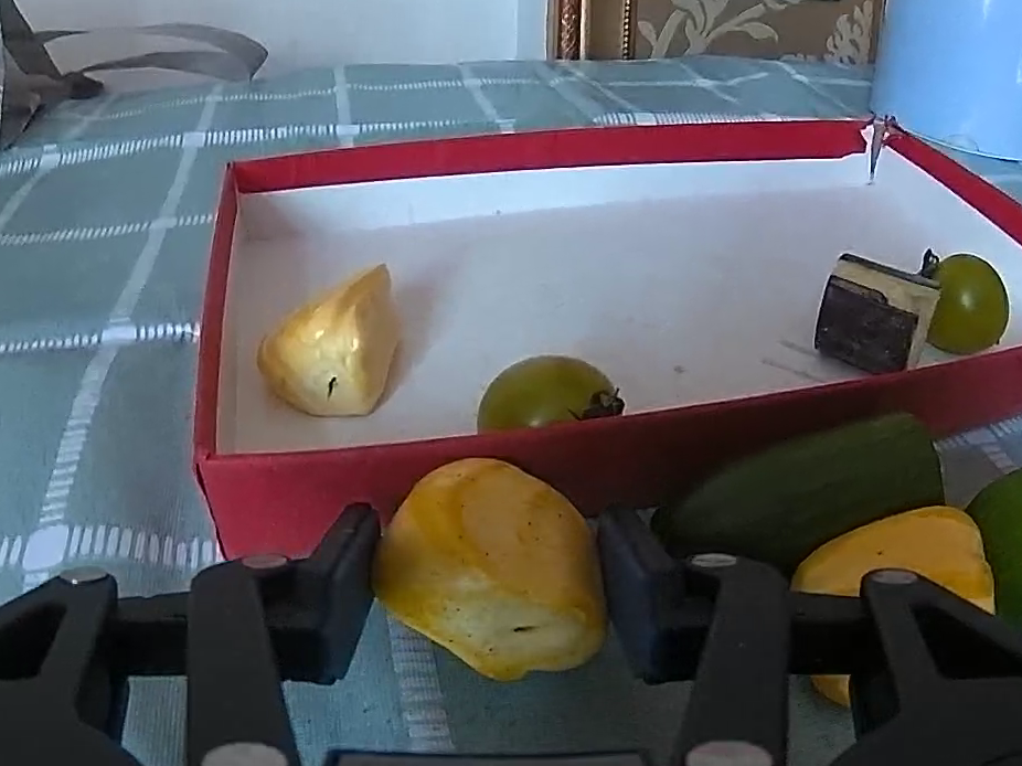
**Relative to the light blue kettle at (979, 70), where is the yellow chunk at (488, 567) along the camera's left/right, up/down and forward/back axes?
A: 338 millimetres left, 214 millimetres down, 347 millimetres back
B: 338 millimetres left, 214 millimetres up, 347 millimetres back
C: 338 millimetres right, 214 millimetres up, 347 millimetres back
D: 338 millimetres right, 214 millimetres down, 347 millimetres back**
A

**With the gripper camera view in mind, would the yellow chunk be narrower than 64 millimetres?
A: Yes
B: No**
A

